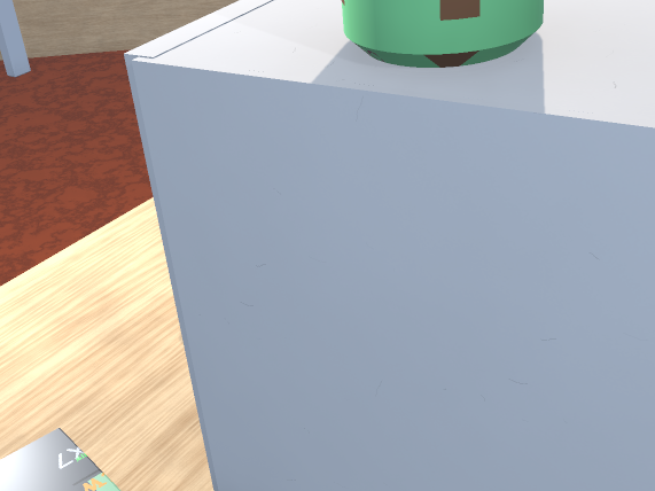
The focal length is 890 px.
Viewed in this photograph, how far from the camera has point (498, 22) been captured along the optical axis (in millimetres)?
248

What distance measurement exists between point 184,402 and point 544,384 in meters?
0.263

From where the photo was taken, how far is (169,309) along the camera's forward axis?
1.841 feet

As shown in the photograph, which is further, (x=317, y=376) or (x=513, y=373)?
(x=317, y=376)

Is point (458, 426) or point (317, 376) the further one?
point (317, 376)

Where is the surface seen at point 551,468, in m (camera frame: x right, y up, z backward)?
(0.070, -0.070, -0.278)

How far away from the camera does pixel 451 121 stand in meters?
0.237

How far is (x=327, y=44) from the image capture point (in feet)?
0.940

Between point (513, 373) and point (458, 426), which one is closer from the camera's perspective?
point (513, 373)

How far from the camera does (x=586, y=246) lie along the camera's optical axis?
0.234m

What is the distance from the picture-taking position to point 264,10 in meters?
0.328

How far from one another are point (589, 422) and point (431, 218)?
0.251ft

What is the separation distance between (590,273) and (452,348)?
0.055 metres

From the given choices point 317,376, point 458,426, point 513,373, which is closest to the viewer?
point 513,373

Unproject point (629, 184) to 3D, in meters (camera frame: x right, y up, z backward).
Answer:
(0.074, 0.015, -0.219)

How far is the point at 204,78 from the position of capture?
0.276 metres

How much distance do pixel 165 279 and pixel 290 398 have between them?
0.282 m

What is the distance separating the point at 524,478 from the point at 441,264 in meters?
0.080

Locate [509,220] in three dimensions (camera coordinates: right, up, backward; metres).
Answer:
(0.050, 0.007, -0.242)

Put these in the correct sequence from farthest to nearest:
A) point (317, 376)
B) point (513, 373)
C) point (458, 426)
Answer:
point (317, 376) → point (458, 426) → point (513, 373)

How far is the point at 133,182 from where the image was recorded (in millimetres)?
2419

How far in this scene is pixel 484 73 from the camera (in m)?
0.250

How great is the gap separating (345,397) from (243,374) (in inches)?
1.81
